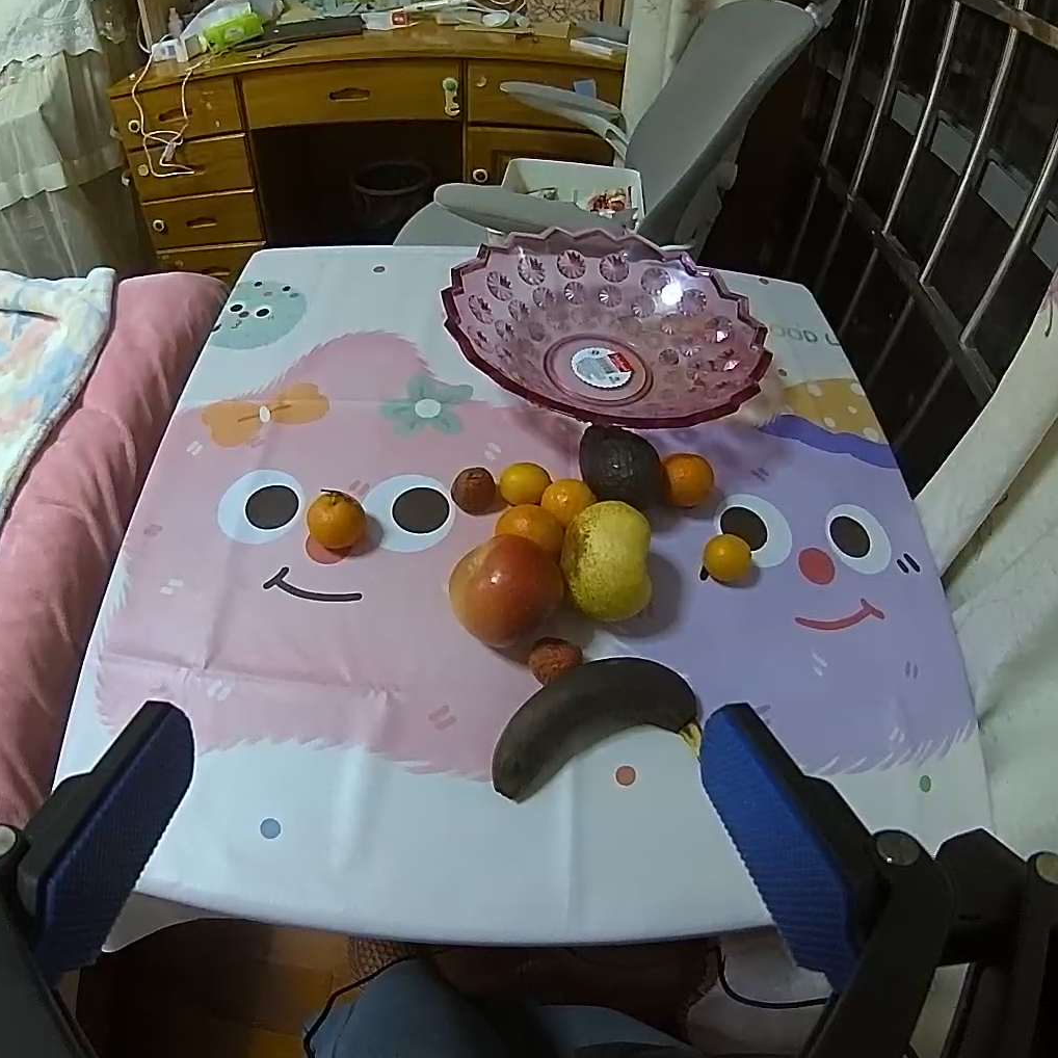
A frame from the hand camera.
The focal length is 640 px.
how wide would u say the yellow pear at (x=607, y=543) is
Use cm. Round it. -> 5
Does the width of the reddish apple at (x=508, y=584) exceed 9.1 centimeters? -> No.
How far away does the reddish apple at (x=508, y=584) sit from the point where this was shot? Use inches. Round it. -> 14
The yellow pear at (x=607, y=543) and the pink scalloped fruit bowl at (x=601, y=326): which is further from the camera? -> pink scalloped fruit bowl
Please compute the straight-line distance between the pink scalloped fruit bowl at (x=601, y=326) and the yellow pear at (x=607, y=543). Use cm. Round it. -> 30
